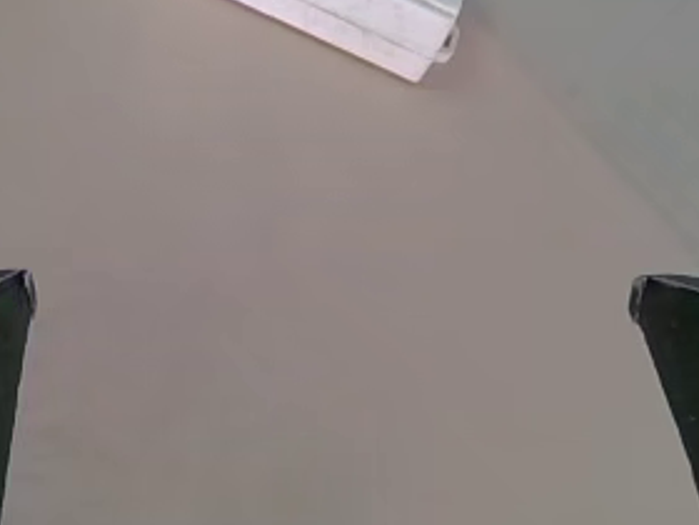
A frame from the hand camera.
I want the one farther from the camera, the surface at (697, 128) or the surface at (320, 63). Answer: surface at (697, 128)
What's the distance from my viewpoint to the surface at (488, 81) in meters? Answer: 0.387
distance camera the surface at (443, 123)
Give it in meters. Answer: 0.366
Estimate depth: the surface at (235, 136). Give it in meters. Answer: 0.324
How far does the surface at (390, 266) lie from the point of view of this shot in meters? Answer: 0.320
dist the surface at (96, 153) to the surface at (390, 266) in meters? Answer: 0.100
